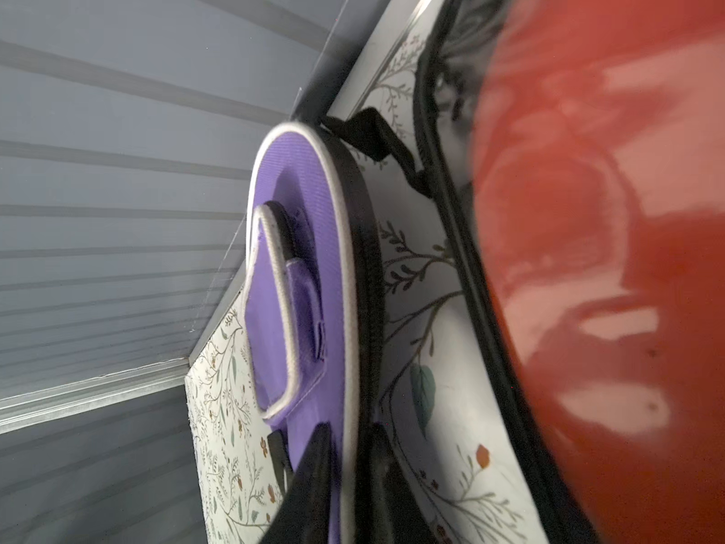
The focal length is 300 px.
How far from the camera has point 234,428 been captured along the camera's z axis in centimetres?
36.5

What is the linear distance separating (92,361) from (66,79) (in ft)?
1.71

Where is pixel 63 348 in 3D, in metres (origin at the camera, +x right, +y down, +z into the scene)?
(-0.402, 0.096, 0.396)

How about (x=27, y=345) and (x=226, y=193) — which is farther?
(x=27, y=345)

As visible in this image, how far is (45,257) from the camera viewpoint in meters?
0.22

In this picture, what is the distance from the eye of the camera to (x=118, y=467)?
57.2cm

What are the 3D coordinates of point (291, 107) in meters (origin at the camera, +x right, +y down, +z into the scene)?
(-0.044, -0.095, 0.185)

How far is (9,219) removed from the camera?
17.9cm

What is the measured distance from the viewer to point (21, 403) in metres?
0.51

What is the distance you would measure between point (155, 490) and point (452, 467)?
2.339 feet

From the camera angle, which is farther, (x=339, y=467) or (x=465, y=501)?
(x=465, y=501)

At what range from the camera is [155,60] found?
13.4 cm

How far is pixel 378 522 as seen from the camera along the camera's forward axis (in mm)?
72

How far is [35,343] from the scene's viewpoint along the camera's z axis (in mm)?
353

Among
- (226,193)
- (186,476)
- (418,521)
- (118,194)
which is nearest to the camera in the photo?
(418,521)

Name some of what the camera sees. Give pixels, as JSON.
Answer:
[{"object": "purple case", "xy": [306, 235]}, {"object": "red paddle", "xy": [659, 283]}]

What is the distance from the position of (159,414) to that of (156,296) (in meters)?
0.43

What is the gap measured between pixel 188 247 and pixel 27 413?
0.56m
